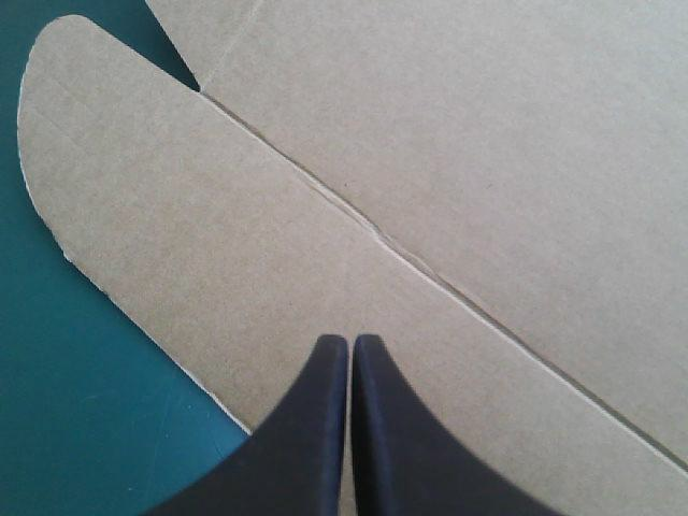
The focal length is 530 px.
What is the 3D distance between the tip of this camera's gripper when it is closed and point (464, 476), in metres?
0.056

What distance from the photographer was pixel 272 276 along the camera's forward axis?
24.9 cm

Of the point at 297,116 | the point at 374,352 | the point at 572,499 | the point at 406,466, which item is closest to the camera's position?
the point at 406,466

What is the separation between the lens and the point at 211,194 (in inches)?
10.48

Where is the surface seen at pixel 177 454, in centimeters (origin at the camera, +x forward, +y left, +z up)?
(22.2, 6.8, -9.2)

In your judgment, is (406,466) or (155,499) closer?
(406,466)

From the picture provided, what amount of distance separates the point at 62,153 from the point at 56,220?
0.038 metres

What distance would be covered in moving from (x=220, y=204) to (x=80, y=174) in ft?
0.252

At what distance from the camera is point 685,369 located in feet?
0.740

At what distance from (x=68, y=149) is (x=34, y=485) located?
0.160 m

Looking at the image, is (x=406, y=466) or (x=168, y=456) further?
(x=168, y=456)

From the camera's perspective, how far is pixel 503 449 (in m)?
0.219

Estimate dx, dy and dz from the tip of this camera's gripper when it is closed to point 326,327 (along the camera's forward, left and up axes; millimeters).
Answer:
(117, 9, -10)

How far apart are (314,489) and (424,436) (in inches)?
0.84

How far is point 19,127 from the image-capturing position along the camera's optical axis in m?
0.288

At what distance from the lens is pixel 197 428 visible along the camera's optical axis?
226 mm

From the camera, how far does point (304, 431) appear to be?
3.12 inches

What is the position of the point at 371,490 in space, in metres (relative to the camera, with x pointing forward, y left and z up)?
(0.070, -0.004, -0.034)

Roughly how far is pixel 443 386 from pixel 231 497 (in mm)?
180

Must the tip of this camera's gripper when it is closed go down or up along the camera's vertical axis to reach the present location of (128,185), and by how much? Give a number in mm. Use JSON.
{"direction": "up", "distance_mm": 56}

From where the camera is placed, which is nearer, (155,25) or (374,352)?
(374,352)

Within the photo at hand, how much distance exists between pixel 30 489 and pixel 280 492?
0.698ft

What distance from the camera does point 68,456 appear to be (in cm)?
22.5

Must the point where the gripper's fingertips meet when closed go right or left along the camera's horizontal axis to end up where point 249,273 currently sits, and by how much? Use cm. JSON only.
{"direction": "left", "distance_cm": 4.5}

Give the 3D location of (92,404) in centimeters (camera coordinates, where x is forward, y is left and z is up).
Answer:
(23.2, 10.8, -7.4)

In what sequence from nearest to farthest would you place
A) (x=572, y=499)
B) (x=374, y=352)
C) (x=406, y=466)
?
(x=406, y=466)
(x=374, y=352)
(x=572, y=499)

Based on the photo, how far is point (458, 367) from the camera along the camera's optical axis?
0.758ft
